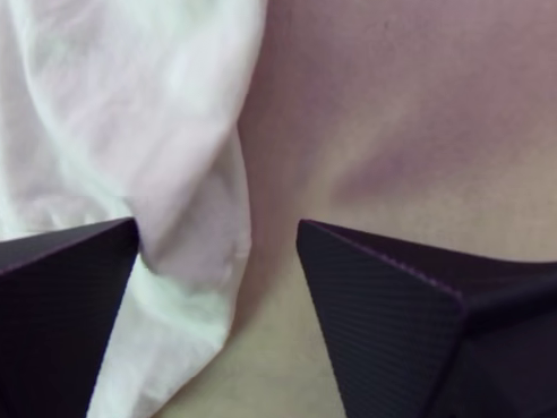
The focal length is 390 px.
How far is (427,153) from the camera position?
0.120m

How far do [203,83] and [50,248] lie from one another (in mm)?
61

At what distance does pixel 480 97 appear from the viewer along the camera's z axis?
11.2 centimetres

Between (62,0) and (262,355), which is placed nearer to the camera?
(62,0)

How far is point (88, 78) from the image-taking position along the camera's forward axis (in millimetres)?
105

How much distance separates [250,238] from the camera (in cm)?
12.3

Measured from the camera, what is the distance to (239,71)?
9.8 cm

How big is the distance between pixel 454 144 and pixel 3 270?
12.5 centimetres

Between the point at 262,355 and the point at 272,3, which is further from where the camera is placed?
the point at 262,355

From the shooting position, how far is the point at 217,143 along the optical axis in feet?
0.338

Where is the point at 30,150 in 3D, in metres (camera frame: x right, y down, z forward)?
(-0.086, -0.018, 0.115)

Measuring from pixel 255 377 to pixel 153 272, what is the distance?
7.5 cm

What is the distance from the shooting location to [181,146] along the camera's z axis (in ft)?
0.344

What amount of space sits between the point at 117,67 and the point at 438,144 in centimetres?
10.5

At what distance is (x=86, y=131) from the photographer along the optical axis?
108mm

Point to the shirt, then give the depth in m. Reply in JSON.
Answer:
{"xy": [97, 40], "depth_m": 0.102}

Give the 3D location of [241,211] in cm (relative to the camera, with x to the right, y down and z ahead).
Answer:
(-1.1, 0.1, 11.8)

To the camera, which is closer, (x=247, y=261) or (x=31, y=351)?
(x=31, y=351)
